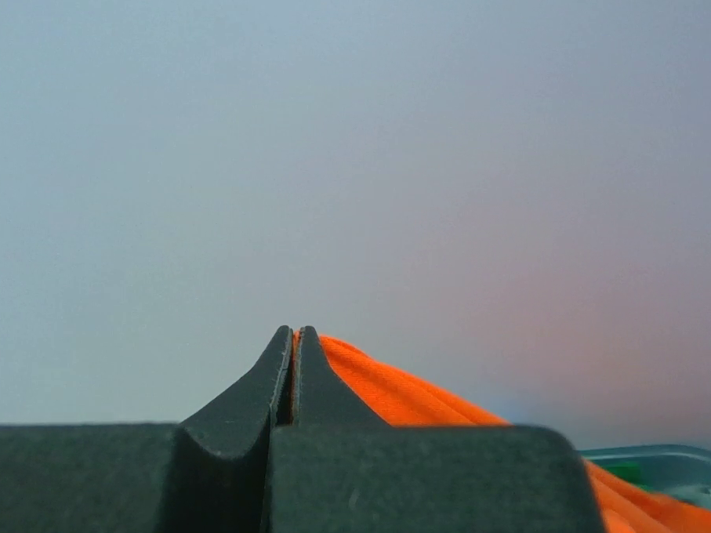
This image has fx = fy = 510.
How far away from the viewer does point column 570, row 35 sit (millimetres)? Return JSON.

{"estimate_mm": 329}

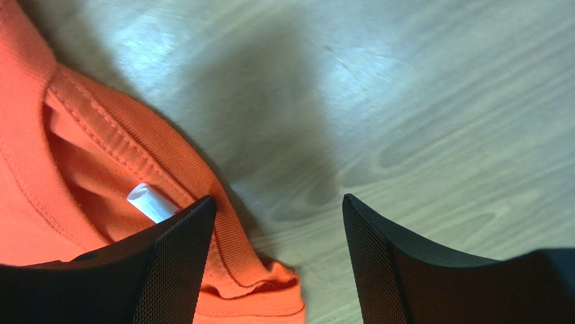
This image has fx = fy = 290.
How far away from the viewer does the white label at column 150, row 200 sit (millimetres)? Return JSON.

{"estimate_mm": 137}

